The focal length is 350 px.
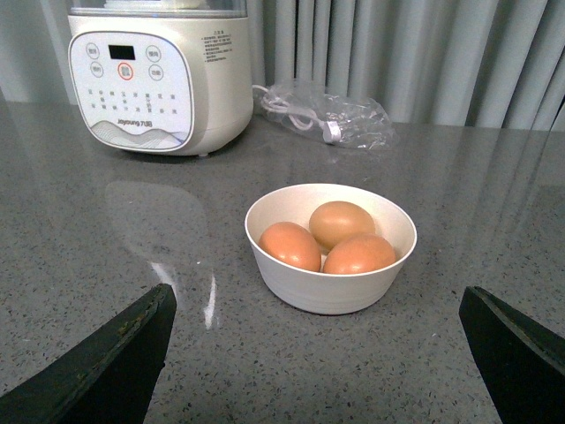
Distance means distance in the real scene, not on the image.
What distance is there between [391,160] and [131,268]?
0.361 m

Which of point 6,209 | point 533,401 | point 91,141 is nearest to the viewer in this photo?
point 533,401

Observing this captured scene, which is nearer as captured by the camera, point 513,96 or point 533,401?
point 533,401

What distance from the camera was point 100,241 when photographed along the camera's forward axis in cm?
30.6

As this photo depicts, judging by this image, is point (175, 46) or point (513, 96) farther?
point (513, 96)

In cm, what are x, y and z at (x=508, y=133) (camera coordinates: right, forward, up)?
(38.8, 60.0, 14.2)

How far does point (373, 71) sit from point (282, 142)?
9.24 inches

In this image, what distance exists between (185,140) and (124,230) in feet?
0.472

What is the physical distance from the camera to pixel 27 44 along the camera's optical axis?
2.234 ft

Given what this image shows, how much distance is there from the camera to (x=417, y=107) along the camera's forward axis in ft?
2.135

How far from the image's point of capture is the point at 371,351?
213mm

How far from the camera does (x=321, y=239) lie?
27.2 centimetres

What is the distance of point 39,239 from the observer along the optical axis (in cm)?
30.6

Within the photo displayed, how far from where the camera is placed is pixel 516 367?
0.261 ft

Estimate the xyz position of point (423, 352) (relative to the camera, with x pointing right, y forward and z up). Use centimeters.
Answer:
(8.5, 21.3, -8.3)

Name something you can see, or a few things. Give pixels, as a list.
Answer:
- white bowl [330, 246]

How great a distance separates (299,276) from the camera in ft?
0.689

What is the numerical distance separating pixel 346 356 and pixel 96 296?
0.580ft
